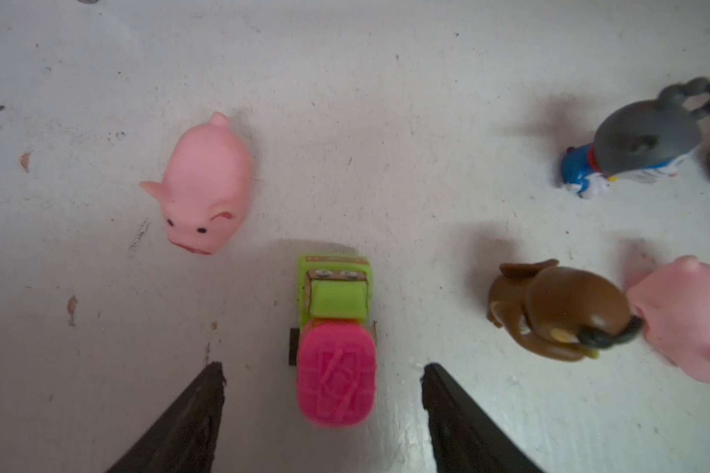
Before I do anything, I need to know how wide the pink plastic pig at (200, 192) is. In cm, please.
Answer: Just about 3.7cm.
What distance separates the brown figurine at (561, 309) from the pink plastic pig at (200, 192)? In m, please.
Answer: Best guess: 0.125m.
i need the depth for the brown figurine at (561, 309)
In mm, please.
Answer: It's roughly 93mm from the lens.
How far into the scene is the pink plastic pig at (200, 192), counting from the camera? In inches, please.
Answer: It's roughly 4.0in from the lens.
